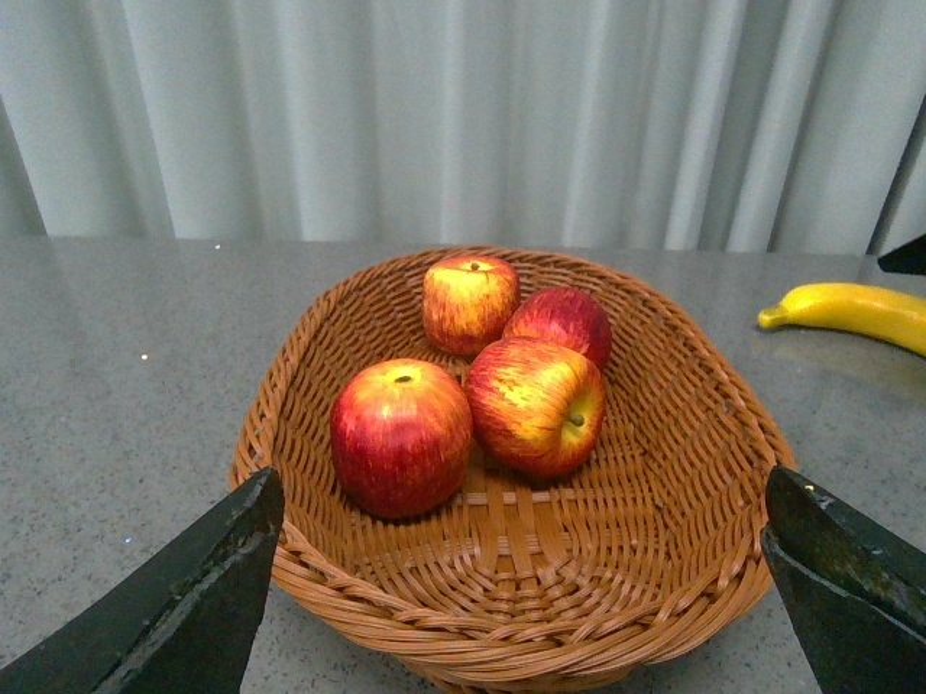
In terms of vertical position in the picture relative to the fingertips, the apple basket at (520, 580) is further down.
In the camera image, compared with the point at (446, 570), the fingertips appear higher.
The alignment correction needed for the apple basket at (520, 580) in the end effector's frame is 1.6 centimetres right and 13.9 centimetres down.
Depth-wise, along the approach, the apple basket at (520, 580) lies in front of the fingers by 8.9 centimetres.
